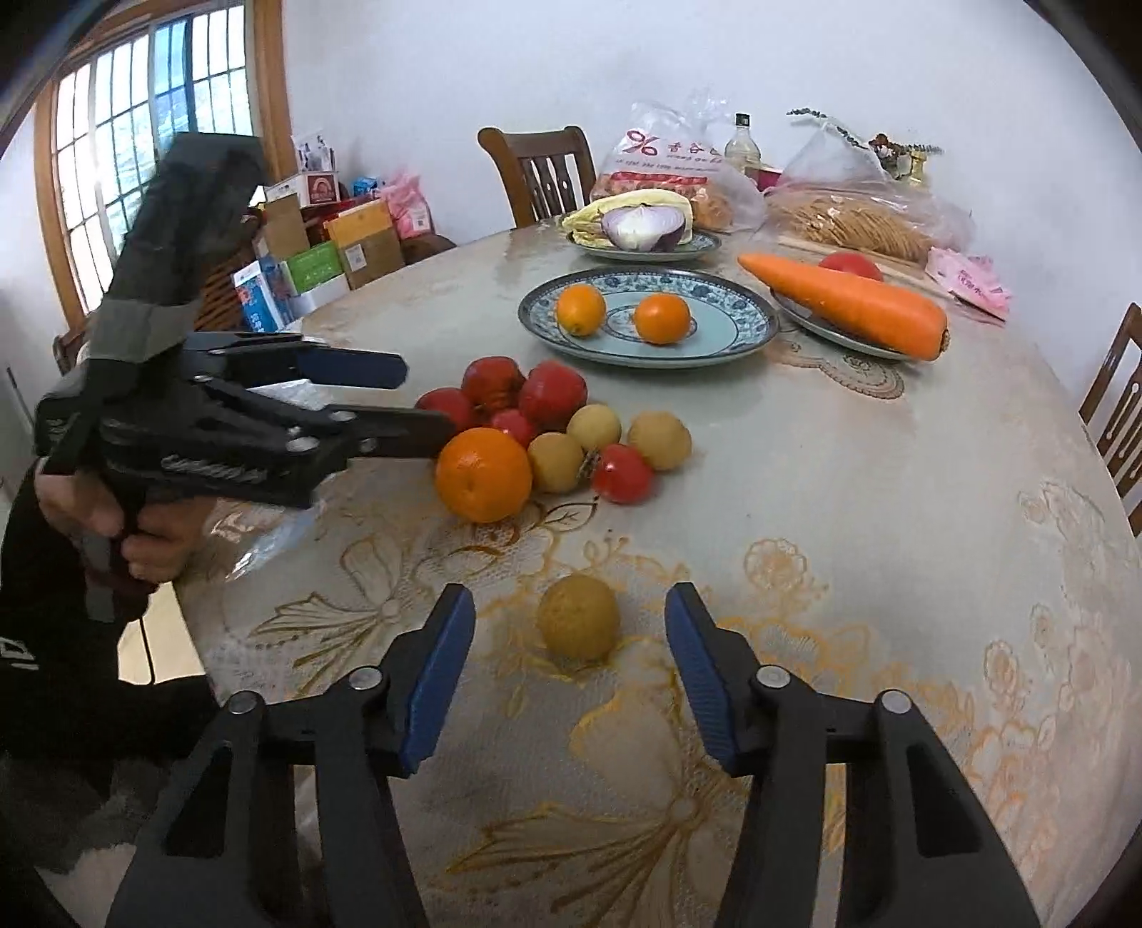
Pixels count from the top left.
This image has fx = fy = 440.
If the tomato at pixel (x=624, y=478) and the orange at pixel (x=482, y=468) were both measured, the longer would be the orange.
The orange at pixel (x=482, y=468) sits, compared with the carrot at pixel (x=893, y=317), to the left in the photo.
Toward the orange at pixel (x=482, y=468), the small yellow-brown fruit at pixel (x=577, y=619) needs a camera-frame move of 0.032 m left, 0.042 m up and 0.034 m forward.
The vertical direction in the picture that takes the carrot at pixel (x=893, y=317) to the small yellow-brown fruit at pixel (x=577, y=619) is down.
the depth move for the small yellow-brown fruit at pixel (x=577, y=619) to reach the carrot at pixel (x=893, y=317), relative to the camera, is farther
Compared with the carrot at pixel (x=893, y=317), the tomato at pixel (x=624, y=478) sits to the left in the photo.
